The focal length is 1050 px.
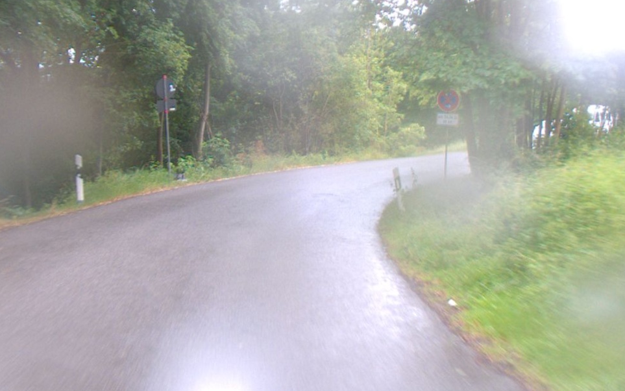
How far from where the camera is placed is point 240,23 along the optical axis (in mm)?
41418

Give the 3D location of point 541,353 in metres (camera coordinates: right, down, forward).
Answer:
(1.69, 1.11, 8.04)

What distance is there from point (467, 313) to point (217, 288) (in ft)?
8.31

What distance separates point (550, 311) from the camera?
29.6ft

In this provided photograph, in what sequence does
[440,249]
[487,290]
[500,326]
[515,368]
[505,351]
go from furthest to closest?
1. [440,249]
2. [487,290]
3. [500,326]
4. [505,351]
5. [515,368]

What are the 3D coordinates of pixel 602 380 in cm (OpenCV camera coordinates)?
(186, 114, 703)

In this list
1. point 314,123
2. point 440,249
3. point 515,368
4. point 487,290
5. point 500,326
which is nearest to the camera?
point 515,368

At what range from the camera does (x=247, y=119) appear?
179 feet

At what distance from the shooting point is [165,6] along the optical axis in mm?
35412

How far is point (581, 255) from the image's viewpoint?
32.1 feet

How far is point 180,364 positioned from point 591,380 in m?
2.74

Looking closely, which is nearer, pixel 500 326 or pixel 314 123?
pixel 500 326

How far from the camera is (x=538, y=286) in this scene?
35.5 ft

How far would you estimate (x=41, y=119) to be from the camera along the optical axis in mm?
37101

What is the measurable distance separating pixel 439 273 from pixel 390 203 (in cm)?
1325

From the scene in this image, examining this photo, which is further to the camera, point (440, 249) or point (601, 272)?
point (440, 249)

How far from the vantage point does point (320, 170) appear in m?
38.9

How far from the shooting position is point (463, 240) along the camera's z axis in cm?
1381

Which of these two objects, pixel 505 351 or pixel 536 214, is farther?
pixel 536 214

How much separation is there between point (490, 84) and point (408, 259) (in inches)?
156

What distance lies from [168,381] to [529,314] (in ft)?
12.4

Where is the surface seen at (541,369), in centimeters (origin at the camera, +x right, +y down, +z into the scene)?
(159, 115, 756)

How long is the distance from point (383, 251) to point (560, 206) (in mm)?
4073
